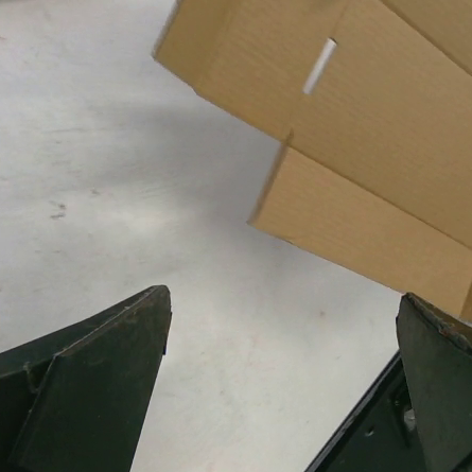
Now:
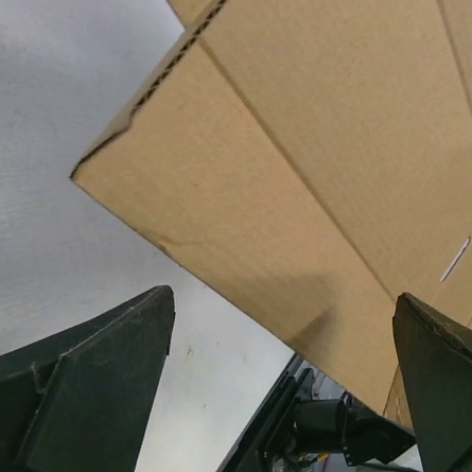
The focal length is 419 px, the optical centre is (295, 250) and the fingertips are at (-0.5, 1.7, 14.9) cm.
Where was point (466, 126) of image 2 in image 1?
out of view
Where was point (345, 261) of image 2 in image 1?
[404, 225]
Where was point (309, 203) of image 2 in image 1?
[368, 198]
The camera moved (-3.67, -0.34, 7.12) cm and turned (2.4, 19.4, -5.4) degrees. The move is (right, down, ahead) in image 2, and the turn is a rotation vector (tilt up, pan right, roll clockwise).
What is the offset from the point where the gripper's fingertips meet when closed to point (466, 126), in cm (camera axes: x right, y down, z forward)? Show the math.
Same point in image 1: out of view, so can't triangulate
Depth by eye: about 18.4 cm
Right of the camera = (x - centre x) * depth / focal length = (466 - 295) * 18.4 / 419 = 7.5 cm
Down from the camera = (y - centre y) * depth / focal length = (126 - 250) * 18.4 / 419 = -5.4 cm
Offset = (right, down, depth) - fingertips = (7.5, -5.4, 18.4) - (-0.5, 1.7, 14.9) = (8.0, -7.1, 3.5) cm
If I closed now, would that point be between the fingertips? no
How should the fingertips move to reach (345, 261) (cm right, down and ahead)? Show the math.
Same point in image 1: (404, 225)
Lens distortion: small
Without the rotation = (404, 225) rotated by (-2.4, -19.4, 5.4) degrees = (261, 247)
Shift in x = 261 - 345 = -84 px
Pixels from centre = 261 - 295 = -34 px
Depth = (focal length * move right - pixels from centre * move ahead) / shift = (419 * (-3.67) - (-34) * 7.12) / (-84) = (-1537.73 - (-242.08)) / (-84) = -1295.65 / (-84) = 15.4 cm
Right of the camera = (x - centre x) * depth / focal length = (345 - 295) * 15.4 / 419 = 1.8 cm
Down from the camera = (y - centre y) * depth / focal length = (261 - 250) * 15.4 / 419 = 0.4 cm
Offset = (right, down, depth) - fingertips = (1.8, 0.4, 15.4) - (-0.5, 1.7, 14.9) = (2.3, -1.3, 0.5) cm
If I closed now, would that point be between the fingertips? maybe
